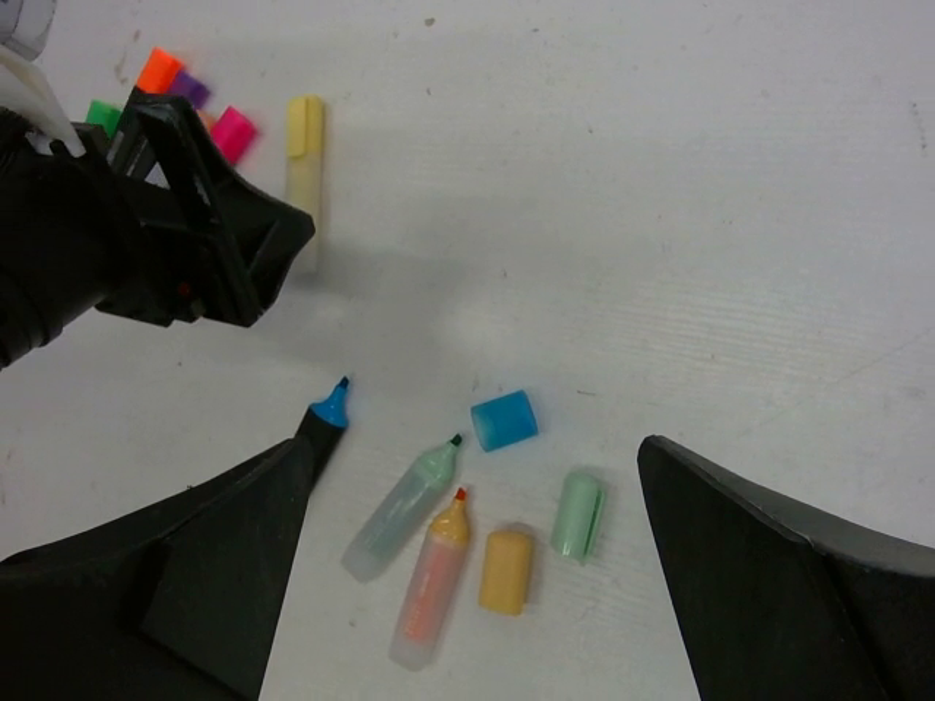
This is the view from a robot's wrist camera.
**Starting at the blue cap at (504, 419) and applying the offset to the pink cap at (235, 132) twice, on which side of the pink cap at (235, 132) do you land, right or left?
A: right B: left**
B: left

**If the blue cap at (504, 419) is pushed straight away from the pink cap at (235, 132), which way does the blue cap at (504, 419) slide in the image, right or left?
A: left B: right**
B: right

